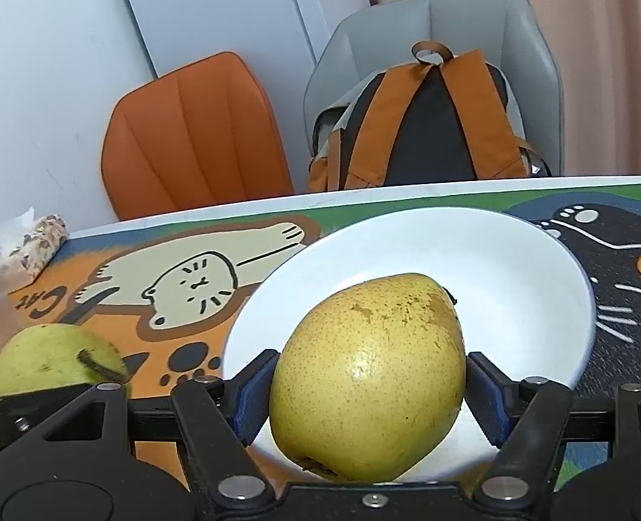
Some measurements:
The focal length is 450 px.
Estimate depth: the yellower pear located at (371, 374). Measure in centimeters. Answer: approx. 10.9 cm
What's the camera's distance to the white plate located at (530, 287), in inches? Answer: approx. 9.4 in
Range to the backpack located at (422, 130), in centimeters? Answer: approx. 63.3 cm
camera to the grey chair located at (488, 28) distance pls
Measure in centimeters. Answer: approx. 62.8 cm
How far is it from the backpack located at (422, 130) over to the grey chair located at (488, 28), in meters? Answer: approx. 0.224 m
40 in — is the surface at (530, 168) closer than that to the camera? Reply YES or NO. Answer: YES
